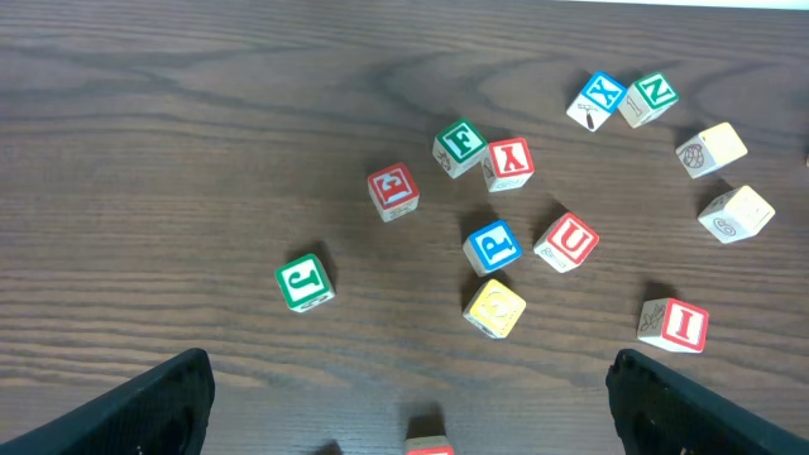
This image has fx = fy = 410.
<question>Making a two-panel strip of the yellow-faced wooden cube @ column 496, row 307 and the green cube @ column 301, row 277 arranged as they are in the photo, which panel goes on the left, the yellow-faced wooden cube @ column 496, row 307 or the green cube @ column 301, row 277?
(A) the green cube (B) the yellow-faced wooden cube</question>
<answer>(A) the green cube</answer>
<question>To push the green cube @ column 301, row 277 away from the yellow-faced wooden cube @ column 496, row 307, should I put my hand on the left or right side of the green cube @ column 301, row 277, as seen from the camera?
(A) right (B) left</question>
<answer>(A) right</answer>
